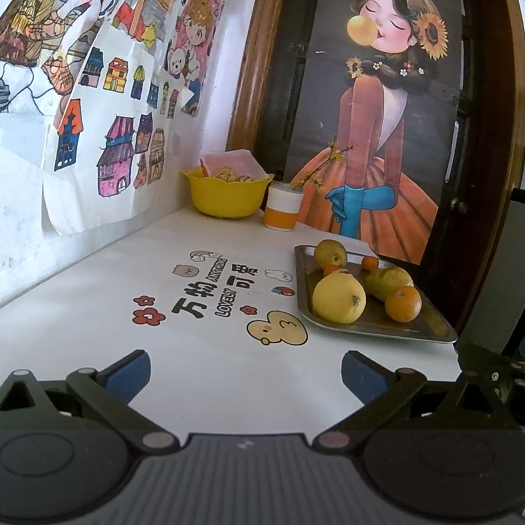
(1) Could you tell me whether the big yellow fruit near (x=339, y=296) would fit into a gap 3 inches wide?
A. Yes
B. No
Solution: A
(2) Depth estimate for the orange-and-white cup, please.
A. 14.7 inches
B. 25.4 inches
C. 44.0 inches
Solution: B
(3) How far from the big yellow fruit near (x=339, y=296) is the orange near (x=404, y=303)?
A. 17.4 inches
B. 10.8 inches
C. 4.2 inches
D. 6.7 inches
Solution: C
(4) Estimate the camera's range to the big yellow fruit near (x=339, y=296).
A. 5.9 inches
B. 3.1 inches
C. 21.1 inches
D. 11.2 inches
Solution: D
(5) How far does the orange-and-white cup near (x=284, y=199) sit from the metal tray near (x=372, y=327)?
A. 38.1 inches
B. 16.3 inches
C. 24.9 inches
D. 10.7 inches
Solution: B
